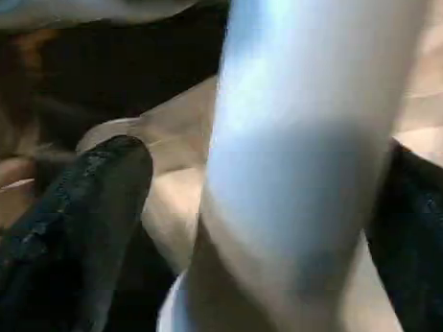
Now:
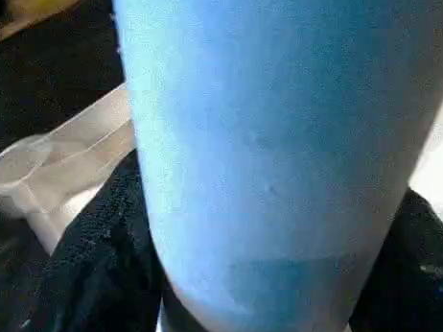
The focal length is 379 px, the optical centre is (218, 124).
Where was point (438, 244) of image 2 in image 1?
on the gripper
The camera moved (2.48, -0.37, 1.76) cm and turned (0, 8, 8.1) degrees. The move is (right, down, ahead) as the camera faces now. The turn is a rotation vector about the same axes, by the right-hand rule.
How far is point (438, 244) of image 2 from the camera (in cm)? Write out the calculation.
Match in image 1: it moves with the camera, so can't triangulate
Depth by eye ≈ 6.6 cm
